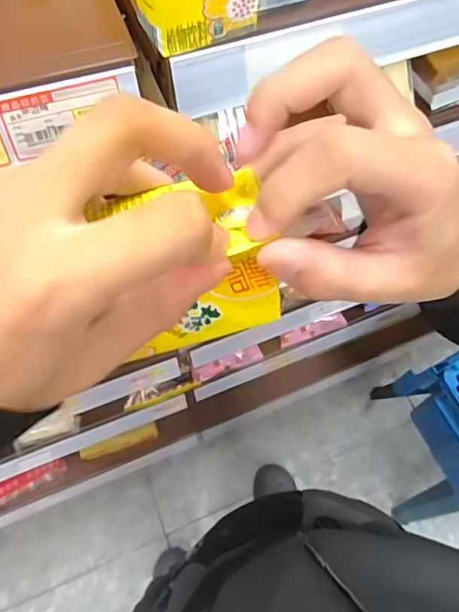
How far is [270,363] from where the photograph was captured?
1.126 meters

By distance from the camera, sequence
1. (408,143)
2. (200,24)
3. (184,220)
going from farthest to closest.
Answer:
(200,24)
(408,143)
(184,220)

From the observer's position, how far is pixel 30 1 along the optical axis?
534 mm

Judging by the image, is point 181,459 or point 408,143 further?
point 181,459

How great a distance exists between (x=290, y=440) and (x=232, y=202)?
142.8cm

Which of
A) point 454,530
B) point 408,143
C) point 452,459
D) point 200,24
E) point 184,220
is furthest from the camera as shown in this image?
point 454,530

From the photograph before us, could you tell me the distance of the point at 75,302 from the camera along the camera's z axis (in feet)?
0.432

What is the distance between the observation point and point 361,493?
146.1 centimetres

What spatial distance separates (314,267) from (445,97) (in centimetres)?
40.7

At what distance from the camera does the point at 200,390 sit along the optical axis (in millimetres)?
1141

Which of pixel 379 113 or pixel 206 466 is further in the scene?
pixel 206 466

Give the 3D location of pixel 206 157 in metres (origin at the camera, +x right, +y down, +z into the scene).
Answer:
(-0.007, -0.049, 0.163)

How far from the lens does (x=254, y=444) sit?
60.44 inches

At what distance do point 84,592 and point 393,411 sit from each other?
0.978 meters

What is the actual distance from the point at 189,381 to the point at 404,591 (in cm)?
77.4

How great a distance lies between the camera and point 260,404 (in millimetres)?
1366

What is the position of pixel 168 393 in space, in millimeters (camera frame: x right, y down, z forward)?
(-124, 172, 1059)

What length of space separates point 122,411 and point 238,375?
0.257m

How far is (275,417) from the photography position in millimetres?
1545

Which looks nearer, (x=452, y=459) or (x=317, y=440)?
(x=452, y=459)

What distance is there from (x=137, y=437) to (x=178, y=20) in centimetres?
117.5

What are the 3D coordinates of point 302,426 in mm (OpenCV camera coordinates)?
(214, 345, 1538)

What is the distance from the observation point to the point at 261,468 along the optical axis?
1.499 m
